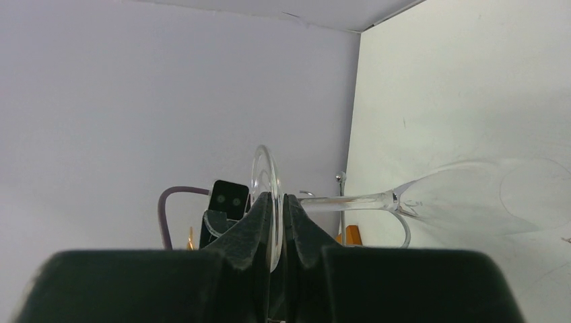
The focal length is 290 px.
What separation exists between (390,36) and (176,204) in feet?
1.801

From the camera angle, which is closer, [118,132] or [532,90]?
[532,90]

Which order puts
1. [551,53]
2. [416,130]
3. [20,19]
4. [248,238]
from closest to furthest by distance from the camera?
[248,238] < [551,53] < [416,130] < [20,19]

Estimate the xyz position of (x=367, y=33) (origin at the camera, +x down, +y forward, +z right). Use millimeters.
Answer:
(-273, 621, 181)

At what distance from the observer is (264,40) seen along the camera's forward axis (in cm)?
61.8

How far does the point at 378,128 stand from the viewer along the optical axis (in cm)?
56.4

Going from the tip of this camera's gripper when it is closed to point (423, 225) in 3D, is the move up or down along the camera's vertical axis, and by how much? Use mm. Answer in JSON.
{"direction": "down", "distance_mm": 77}

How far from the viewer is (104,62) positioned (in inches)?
21.99

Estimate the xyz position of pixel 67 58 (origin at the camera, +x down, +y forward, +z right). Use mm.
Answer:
(-194, 544, -406)

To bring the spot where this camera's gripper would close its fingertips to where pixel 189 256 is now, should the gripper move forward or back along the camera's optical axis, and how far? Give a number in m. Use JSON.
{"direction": "back", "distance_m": 0.116}

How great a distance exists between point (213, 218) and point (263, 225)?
0.193 m

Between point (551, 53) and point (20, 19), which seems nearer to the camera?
point (551, 53)

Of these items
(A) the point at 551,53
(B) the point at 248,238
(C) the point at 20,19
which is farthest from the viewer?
(C) the point at 20,19

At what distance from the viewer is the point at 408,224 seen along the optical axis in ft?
1.523

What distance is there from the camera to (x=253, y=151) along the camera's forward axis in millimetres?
654

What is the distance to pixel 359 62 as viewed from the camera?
65.1cm

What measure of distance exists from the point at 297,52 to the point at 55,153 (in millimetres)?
533

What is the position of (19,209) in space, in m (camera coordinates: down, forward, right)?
(0.096, 0.569, -0.521)

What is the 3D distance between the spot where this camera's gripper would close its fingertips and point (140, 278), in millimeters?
118

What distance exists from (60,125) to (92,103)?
7.3 cm

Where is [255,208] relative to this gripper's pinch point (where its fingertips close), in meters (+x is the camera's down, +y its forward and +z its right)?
(0.001, -0.032, -0.008)

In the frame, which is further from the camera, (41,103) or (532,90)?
(41,103)

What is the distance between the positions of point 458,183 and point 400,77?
21.7cm

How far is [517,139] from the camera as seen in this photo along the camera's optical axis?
0.989 feet

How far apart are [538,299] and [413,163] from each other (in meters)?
0.229

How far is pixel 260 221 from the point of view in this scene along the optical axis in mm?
102

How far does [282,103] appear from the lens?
2.132 feet
